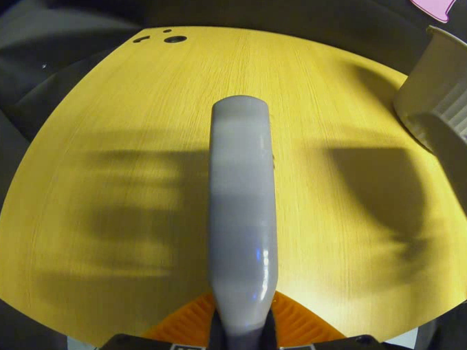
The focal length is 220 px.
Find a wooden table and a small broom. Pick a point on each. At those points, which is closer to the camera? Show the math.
Wooden table: pixel (115, 146), depth ~ 21.3 cm
Small broom: pixel (243, 215), depth ~ 10.9 cm
Comparison: 10.9 < 21.3
Answer: small broom
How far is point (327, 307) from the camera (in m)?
0.170
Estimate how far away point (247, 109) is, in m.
0.129
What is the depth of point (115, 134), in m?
0.221
